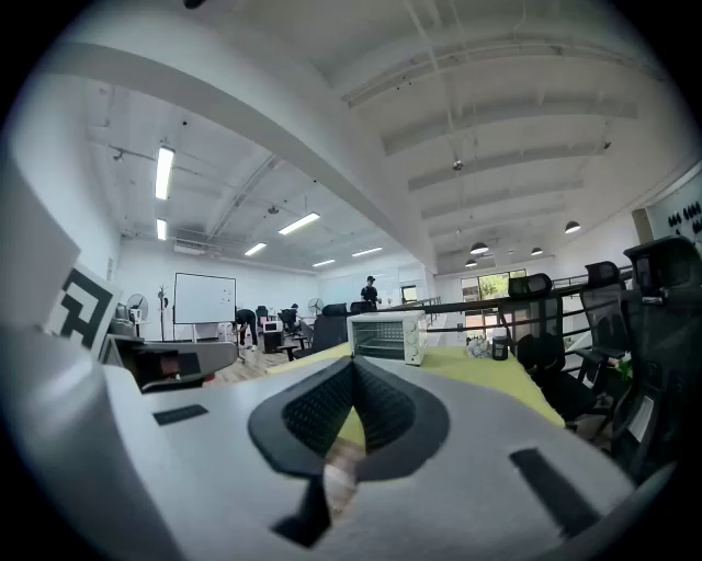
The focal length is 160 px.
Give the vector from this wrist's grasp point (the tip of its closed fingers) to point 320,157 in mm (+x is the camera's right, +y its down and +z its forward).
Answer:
(-229, -941, 957)

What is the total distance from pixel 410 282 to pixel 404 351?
5.092 meters

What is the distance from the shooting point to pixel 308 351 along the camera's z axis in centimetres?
205.3

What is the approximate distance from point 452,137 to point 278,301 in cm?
684.7

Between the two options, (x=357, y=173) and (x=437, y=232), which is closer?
(x=357, y=173)

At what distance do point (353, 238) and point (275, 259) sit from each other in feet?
10.265

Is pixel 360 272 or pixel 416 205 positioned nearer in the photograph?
pixel 416 205

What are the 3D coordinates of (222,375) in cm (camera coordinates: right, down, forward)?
(-213.5, 162.0, 205.4)

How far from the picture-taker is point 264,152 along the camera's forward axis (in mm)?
2076

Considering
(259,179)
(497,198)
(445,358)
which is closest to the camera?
(445,358)

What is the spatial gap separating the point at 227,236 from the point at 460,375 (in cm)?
639.3

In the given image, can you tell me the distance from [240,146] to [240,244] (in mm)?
4134

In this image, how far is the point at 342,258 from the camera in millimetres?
6439

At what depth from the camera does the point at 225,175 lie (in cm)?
227.6

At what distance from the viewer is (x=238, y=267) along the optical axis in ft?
17.001

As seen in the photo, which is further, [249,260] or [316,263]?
[316,263]

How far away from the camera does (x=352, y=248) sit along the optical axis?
245.82 inches

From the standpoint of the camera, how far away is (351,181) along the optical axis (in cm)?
139.8

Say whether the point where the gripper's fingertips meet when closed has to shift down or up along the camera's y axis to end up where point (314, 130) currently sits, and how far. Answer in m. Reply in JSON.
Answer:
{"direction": "up", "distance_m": 1.179}

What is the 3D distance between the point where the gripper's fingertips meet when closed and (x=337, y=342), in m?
1.761

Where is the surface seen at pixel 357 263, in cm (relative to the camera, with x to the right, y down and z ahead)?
(17.0, -49.7, 624.6)

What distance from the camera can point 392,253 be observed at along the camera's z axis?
233.36 inches

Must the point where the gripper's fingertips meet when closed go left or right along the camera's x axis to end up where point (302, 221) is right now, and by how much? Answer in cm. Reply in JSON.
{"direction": "left", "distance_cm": 105.6}

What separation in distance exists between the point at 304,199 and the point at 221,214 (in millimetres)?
2213

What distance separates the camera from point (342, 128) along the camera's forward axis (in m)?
1.394

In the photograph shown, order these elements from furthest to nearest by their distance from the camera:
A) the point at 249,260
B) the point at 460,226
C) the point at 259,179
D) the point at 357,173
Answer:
the point at 249,260 → the point at 460,226 → the point at 259,179 → the point at 357,173

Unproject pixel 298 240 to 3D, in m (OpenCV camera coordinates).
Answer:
(-1.943, -1.310, 5.763)
